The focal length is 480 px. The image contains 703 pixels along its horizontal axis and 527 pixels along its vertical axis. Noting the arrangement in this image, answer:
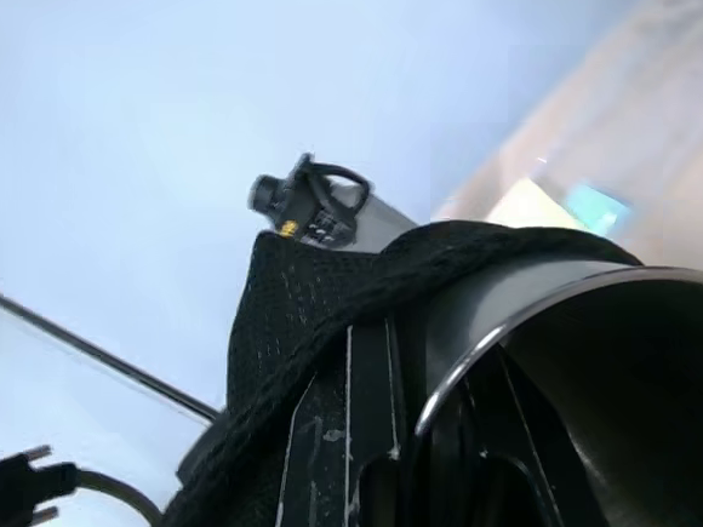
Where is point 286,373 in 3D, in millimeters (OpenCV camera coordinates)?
(-10, 17, 76)

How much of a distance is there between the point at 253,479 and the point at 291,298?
52 mm

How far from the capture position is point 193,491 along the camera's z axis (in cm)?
7.6

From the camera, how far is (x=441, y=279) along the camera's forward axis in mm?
77

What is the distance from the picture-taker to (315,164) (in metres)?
0.38

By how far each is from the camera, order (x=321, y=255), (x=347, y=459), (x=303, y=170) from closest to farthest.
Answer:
(x=347, y=459)
(x=321, y=255)
(x=303, y=170)

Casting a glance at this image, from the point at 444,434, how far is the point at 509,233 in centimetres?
3.8

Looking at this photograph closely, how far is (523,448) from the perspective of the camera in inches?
2.41

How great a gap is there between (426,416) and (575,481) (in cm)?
1.9

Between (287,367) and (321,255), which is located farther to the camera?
(321,255)

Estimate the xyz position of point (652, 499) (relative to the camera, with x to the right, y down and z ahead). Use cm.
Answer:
(7.3, 5.7, 11.6)

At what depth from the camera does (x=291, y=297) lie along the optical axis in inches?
4.70

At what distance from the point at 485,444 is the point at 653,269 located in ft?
0.11

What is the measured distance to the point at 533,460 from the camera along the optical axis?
60 millimetres

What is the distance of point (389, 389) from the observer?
0.212ft

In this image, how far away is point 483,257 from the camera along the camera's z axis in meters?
0.08

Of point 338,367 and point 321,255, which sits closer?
point 338,367
